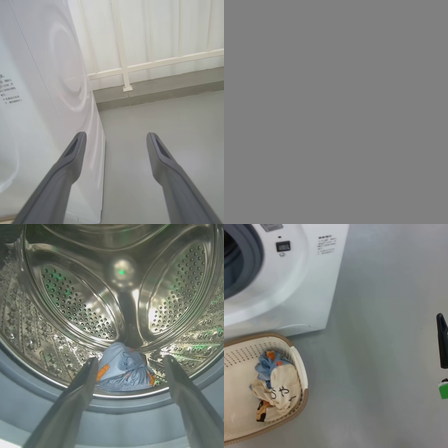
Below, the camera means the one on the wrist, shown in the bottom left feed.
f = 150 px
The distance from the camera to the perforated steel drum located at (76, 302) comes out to 456 mm.
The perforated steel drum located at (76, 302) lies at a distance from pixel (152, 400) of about 344 mm.
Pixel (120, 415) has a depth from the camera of 201 mm.
